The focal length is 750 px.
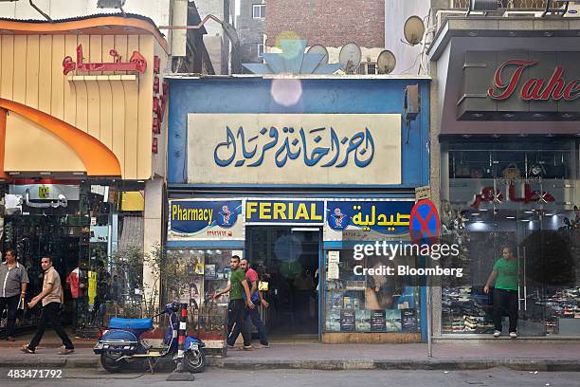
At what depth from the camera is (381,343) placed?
15.6 m

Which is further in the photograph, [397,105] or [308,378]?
[397,105]

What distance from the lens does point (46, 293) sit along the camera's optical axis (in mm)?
13750

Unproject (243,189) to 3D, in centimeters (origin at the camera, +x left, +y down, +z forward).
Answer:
(101, -9, 1616)

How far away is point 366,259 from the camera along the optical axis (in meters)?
15.9

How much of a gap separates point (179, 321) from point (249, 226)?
4048 mm

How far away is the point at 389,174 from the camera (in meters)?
16.1

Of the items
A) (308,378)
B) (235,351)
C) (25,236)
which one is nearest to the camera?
(308,378)

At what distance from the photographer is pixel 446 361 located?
12867 millimetres

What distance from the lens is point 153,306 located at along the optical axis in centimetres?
1368

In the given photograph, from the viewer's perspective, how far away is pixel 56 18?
17.0m

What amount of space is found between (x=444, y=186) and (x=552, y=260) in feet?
9.12

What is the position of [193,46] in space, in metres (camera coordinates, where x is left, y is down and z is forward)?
(2.57, -3.91, 20.08)

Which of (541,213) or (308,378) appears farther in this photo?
(541,213)

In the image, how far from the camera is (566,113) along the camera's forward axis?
15164 millimetres

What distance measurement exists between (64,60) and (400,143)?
23.5 ft

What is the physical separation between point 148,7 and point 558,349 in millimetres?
11274

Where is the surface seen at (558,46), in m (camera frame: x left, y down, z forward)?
(-5.27, -2.87, 14.77)

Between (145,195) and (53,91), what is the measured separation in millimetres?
2826

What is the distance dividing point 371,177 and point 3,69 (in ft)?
26.1

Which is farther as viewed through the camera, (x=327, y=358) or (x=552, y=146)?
(x=552, y=146)

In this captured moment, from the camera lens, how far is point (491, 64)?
14828mm

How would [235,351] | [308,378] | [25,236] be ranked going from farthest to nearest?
[25,236]
[235,351]
[308,378]
